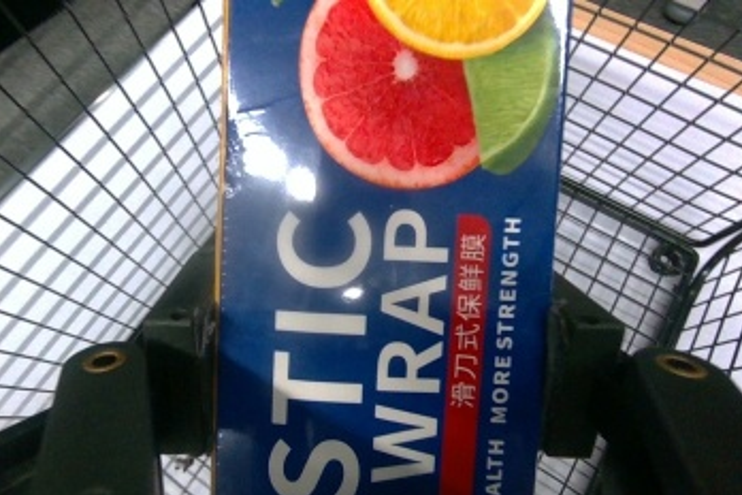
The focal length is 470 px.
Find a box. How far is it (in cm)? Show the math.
Location: (391, 180)
Edges: (221, 249), (551, 260)
Span in the image = sqrt((551 - 221)**2 + (260 - 249)**2) = 330 px
Real span ~ 4.5 cm
Depth = focal length * real span / span in the image = 470 * 4.5 / 330 = 6.4 cm
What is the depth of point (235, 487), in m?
0.064
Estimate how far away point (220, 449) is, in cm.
6.4
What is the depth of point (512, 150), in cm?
6.1
